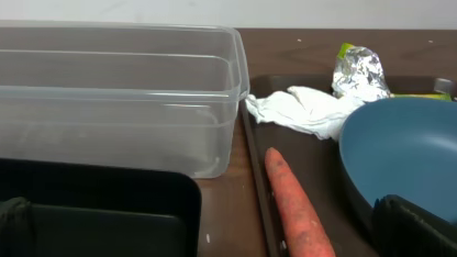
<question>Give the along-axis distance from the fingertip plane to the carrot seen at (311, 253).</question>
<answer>I'd say 9.2 cm.</answer>
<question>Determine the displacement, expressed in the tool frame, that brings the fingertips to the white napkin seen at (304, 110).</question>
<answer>Move the gripper 10.7 cm right, 11.9 cm down and 26.7 cm forward.</answer>
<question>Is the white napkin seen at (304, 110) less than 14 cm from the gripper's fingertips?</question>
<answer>No.</answer>
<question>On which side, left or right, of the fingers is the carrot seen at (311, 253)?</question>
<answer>Right, as far as I can tell.</answer>
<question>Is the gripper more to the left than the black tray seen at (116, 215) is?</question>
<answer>No.</answer>
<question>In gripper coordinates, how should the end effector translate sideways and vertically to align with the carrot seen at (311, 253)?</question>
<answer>Aligning the claw with the carrot seen at (311, 253) in the gripper frame takes 7.0 cm right and 12.7 cm down.</answer>
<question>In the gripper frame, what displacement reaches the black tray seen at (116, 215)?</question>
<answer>The TCP reaches the black tray seen at (116, 215) after a tool-frame translation of 7.0 cm left, 14.4 cm down and 14.0 cm forward.</answer>
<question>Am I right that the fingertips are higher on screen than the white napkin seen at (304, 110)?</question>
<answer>No.</answer>
